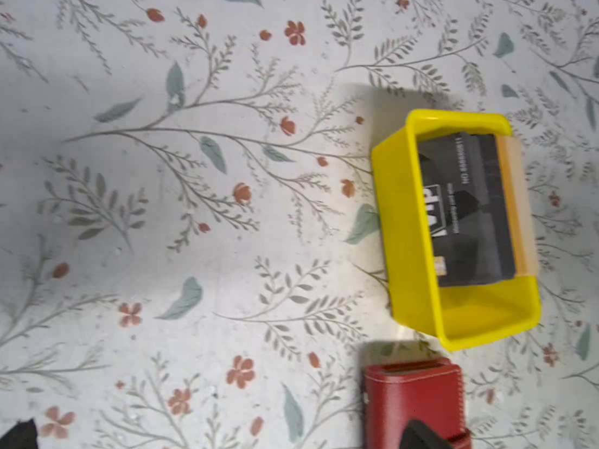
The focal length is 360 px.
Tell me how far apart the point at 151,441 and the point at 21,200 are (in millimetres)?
125

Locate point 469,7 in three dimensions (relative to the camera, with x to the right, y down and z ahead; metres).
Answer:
(0.135, -0.170, 0.350)

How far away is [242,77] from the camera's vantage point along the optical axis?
0.719 feet

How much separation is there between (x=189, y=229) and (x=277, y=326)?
0.073 metres

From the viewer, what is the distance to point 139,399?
0.538 ft

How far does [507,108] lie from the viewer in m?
0.361

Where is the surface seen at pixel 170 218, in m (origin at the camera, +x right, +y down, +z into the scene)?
(-0.068, -0.003, 0.184)

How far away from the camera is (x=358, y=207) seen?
25.6cm

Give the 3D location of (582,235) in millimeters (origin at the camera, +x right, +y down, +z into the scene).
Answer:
(248, 10, 399)

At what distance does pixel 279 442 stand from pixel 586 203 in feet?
1.192

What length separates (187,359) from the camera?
0.180 metres

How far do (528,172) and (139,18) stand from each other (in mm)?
334

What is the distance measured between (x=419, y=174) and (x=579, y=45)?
1.056 ft

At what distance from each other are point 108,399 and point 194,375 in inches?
1.72

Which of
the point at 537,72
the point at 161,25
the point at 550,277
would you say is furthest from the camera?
the point at 537,72

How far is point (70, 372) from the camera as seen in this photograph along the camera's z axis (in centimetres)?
14.8

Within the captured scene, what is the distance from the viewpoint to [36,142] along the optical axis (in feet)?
0.496

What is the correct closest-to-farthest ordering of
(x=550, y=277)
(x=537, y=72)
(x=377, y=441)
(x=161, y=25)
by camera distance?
(x=161, y=25) < (x=377, y=441) < (x=550, y=277) < (x=537, y=72)

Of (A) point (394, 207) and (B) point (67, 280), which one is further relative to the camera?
(A) point (394, 207)

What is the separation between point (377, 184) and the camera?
261mm

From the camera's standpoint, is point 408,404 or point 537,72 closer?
point 408,404

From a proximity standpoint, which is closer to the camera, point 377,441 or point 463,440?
point 377,441

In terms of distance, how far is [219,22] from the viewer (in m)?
0.215
